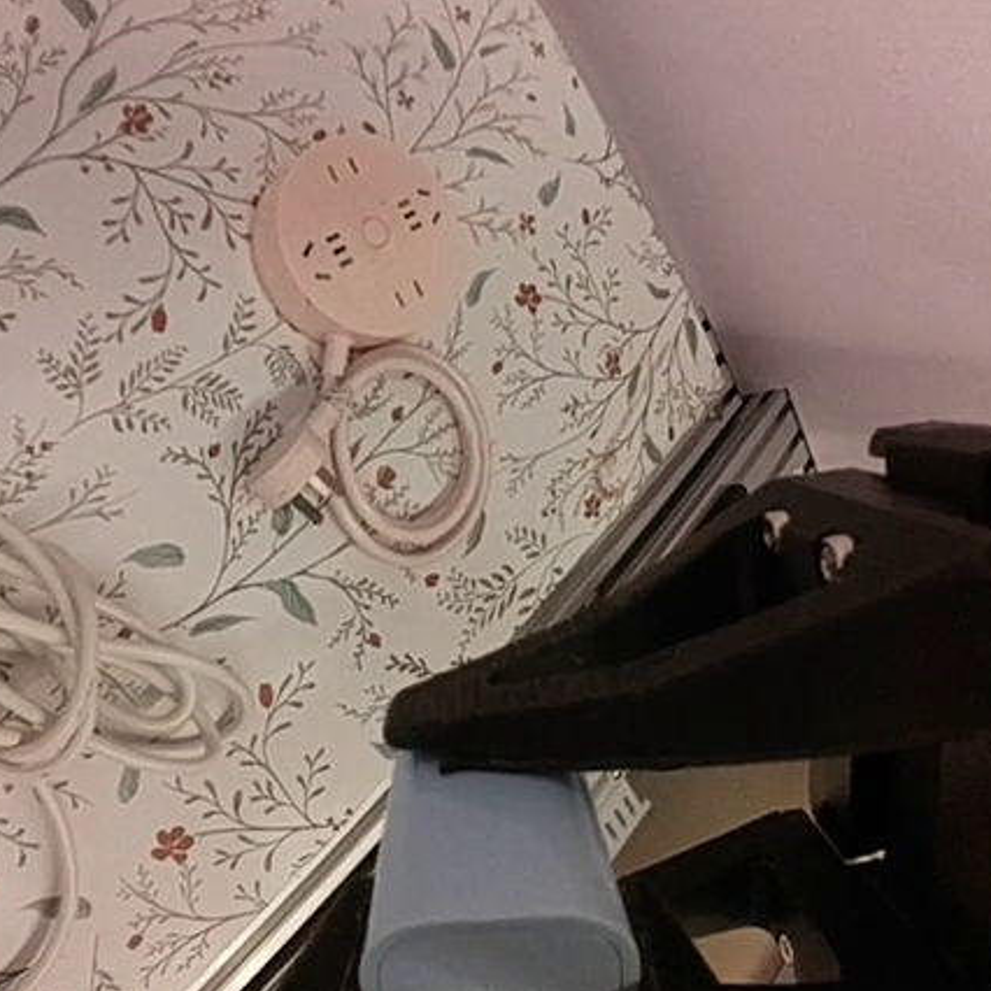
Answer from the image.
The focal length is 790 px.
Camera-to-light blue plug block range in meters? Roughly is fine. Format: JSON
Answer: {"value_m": 0.07}
